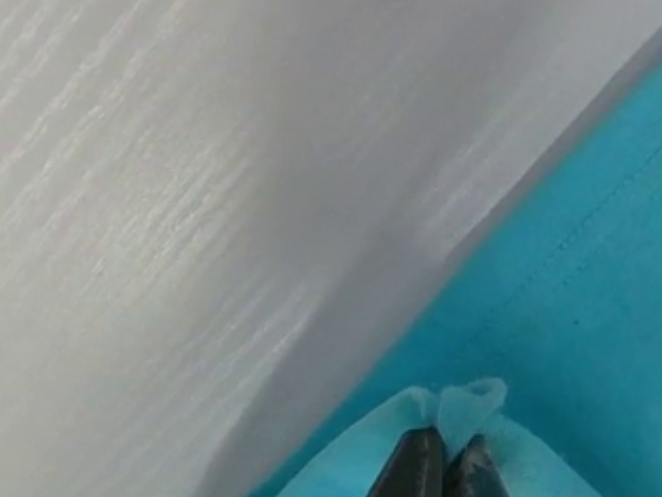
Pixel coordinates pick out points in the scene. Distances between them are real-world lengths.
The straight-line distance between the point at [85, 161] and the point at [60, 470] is 6 centimeters.
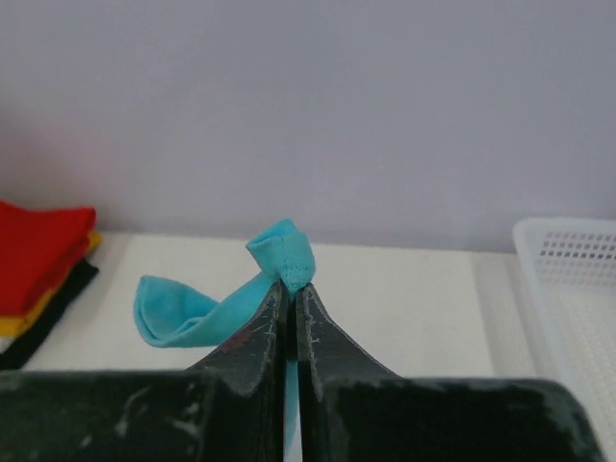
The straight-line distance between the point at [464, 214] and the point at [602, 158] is 18 centimeters.
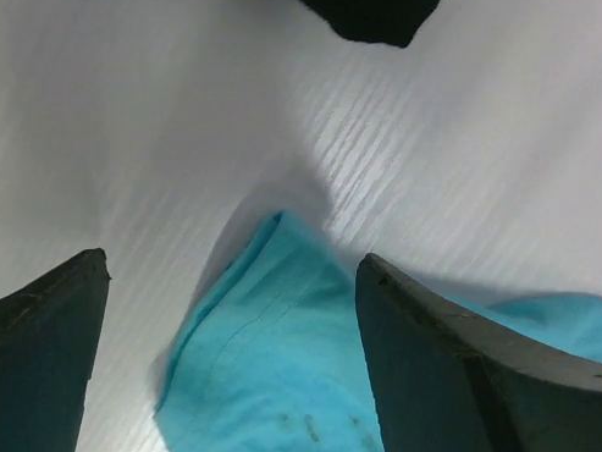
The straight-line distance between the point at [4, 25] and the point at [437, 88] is 12 centimeters.
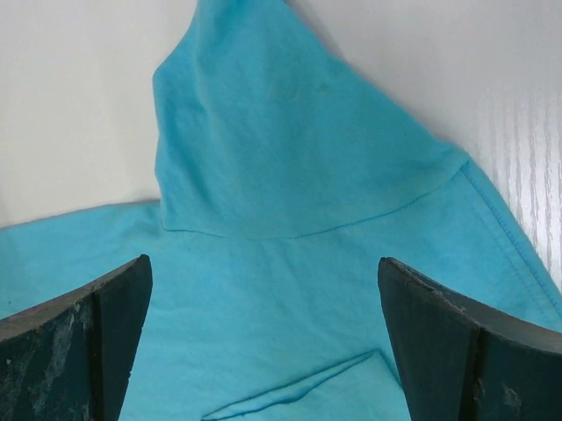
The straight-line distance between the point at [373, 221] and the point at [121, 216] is 19 centimeters.
